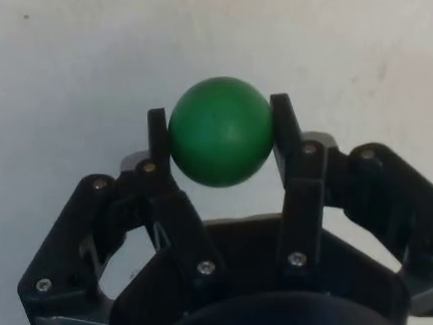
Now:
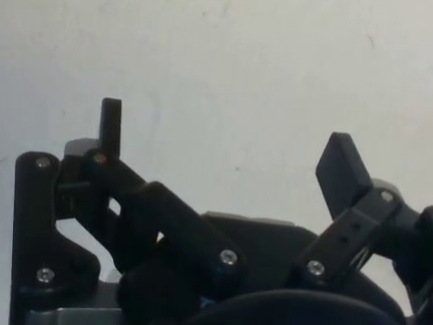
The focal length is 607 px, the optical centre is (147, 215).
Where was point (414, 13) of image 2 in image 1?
out of view
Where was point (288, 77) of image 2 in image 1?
out of view
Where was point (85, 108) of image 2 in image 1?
[218, 205]
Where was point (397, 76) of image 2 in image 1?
out of view
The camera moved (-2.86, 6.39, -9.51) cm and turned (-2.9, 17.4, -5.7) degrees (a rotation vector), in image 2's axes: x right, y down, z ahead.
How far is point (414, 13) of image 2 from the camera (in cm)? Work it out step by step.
Same point in image 1: out of view, so can't triangulate
Estimated depth ≈ 51.5 cm
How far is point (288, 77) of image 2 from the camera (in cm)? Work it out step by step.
Same point in image 1: out of view, so can't triangulate
Estimated depth ≈ 54.2 cm
